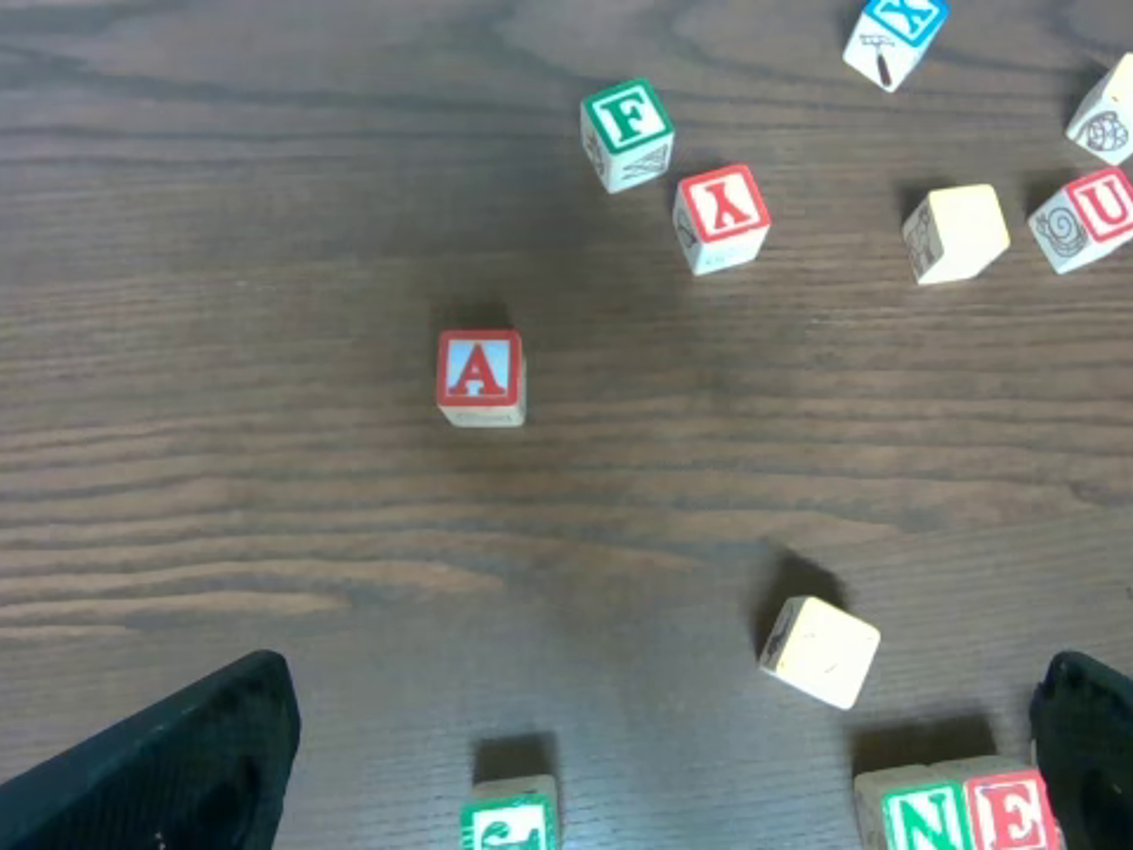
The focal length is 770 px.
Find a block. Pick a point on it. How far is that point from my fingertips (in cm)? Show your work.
Where the fingertips would meet: pixel (651, 697), depth ≈ 9.5 cm
Block: pixel (824, 641), depth ≈ 27.3 cm
Forward = object depth − fingertip depth = 27.3 − 9.5 = 17.8 cm
Right of the fingertips ≈ 6.0 cm
Down from the fingertips ≈ 4.3 cm
Total distance = √(forward² + right² + down²) = √(17.8² + 6.0² + 4.3²) = 19.3 cm
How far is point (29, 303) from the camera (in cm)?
30.8
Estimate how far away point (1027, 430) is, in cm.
33.1
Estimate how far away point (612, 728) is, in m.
0.288
